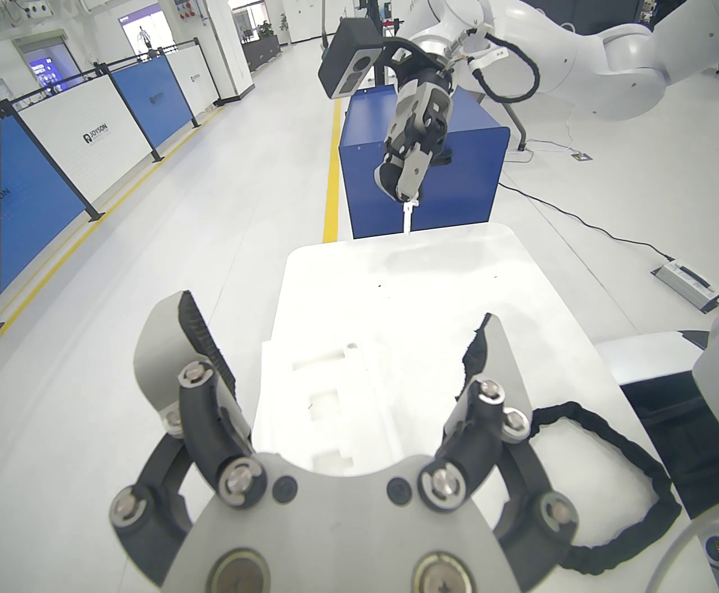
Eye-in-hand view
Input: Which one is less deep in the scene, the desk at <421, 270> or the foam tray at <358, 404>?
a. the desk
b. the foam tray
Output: b
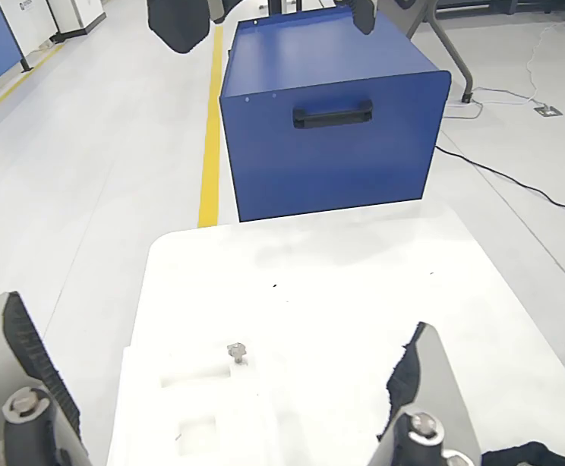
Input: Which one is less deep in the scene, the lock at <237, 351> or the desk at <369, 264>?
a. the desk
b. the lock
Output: b
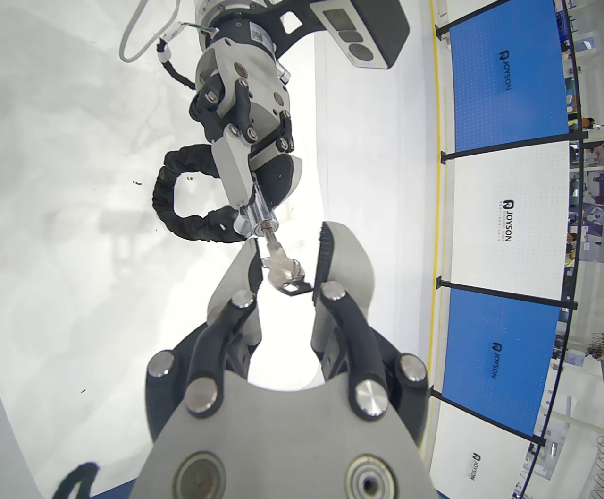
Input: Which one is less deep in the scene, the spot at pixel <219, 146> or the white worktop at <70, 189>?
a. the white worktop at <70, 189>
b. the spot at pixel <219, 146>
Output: b
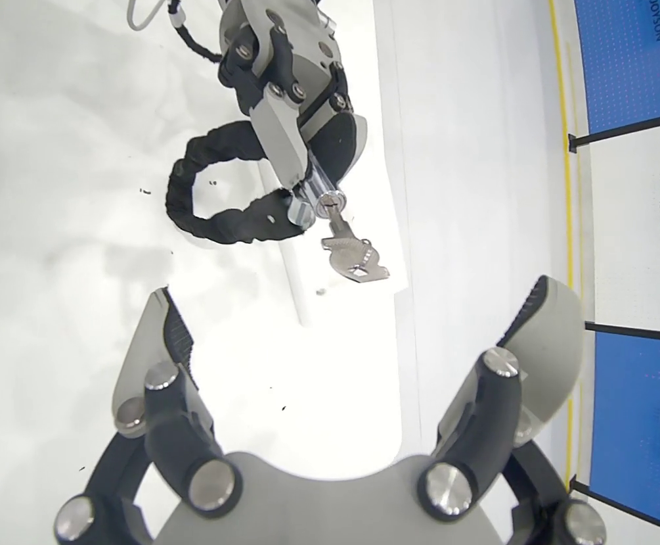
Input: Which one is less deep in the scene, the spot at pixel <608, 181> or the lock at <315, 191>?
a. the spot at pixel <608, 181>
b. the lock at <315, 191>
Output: b
